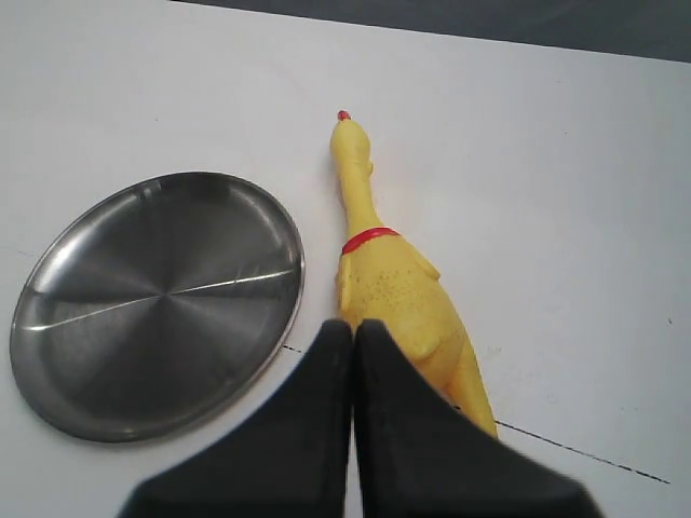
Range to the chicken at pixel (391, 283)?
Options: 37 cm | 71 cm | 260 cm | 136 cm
37 cm
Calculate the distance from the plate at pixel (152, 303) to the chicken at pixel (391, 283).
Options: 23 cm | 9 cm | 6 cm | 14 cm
23 cm
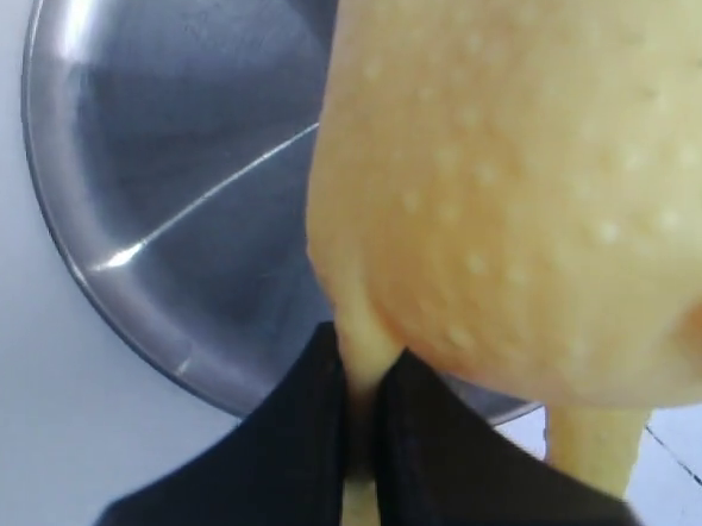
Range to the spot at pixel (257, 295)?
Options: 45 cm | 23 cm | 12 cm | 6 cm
23 cm
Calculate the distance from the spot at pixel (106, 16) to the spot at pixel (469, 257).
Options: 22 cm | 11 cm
22 cm
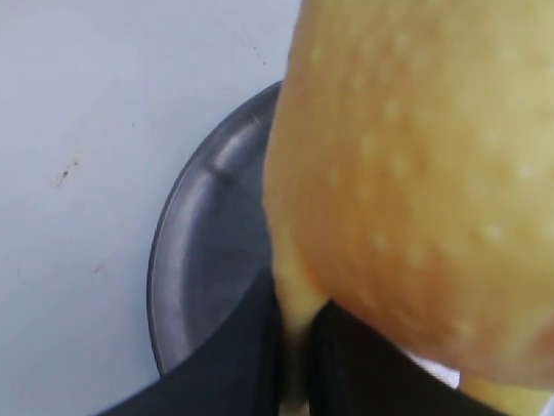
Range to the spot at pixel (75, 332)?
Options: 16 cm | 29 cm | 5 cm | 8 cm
29 cm
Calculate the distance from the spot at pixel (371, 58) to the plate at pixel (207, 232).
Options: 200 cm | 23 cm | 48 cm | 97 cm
23 cm
